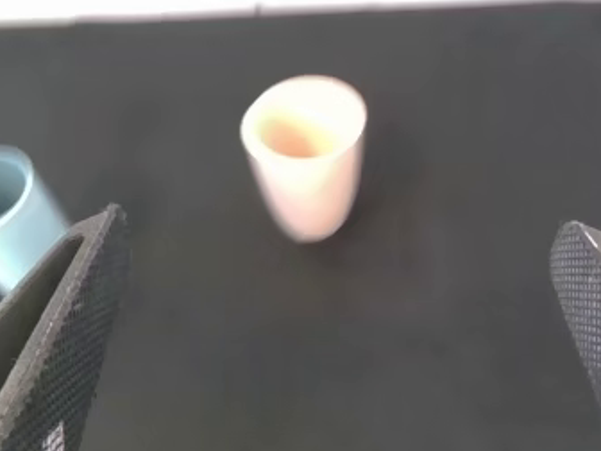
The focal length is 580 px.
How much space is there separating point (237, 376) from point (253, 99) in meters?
0.274

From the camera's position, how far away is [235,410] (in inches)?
15.32

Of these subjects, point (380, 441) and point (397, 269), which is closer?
point (380, 441)

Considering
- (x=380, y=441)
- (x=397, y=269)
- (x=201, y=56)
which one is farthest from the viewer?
(x=201, y=56)

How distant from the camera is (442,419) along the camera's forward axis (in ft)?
1.229

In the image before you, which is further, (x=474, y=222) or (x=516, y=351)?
(x=474, y=222)

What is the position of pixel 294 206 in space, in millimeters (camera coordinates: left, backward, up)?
(4, -416, 13)

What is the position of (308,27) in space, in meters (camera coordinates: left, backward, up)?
(-0.008, -0.618, 0.205)

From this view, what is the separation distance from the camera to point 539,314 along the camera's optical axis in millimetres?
413

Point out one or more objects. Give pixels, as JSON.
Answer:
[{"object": "cream-beige cup", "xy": [304, 156]}]

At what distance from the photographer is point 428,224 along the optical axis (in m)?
0.465

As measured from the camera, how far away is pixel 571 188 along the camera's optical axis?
1.553ft

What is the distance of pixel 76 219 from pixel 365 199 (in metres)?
0.245

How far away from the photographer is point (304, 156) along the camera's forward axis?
0.458 metres

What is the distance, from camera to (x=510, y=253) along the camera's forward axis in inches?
17.45

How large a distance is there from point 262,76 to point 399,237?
22.6cm

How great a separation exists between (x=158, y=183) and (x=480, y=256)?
0.907 feet

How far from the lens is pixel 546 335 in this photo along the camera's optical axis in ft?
1.319
